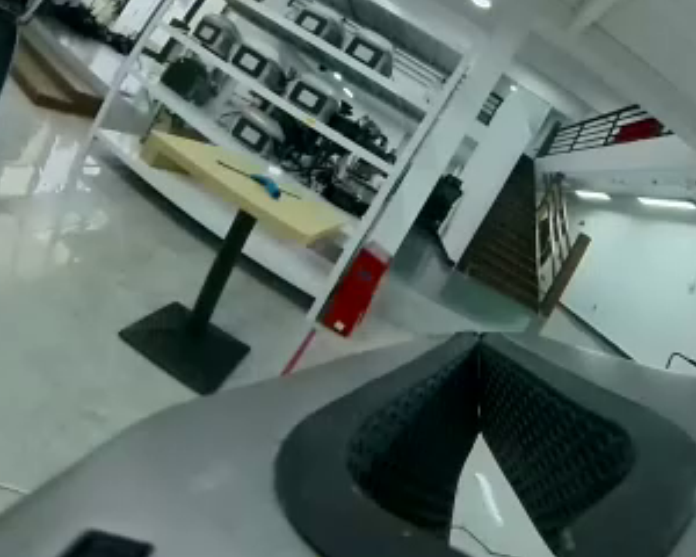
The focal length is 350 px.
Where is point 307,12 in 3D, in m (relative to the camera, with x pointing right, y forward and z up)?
(-0.381, 1.917, 1.652)

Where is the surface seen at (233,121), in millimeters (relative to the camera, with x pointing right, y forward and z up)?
(-798, 2219, 962)

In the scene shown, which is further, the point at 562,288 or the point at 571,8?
the point at 562,288

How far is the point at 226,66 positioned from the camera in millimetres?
1961

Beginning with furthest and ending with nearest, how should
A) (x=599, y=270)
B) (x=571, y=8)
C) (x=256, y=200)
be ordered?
(x=599, y=270)
(x=571, y=8)
(x=256, y=200)

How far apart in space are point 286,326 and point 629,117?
19.092ft

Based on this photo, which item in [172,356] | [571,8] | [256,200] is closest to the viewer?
[256,200]

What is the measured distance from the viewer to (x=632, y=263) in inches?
170.31

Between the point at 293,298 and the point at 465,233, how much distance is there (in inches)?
110.11

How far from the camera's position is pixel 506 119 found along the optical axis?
3.96 metres

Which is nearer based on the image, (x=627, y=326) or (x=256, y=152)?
(x=256, y=152)

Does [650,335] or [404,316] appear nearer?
[404,316]

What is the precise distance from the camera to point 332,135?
192.2 cm

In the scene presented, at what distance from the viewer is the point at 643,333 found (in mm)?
3725

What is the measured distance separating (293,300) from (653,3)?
3084 millimetres

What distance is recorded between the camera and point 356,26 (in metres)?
2.31

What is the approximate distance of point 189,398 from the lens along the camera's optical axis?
1.30 metres

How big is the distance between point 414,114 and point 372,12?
0.79 metres

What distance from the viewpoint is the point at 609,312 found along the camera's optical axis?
455.8cm

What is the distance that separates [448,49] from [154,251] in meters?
2.05

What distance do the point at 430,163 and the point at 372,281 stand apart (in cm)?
90.5

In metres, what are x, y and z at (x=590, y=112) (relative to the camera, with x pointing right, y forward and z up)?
(4.759, 5.310, 3.172)

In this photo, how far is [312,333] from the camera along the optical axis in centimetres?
210.1
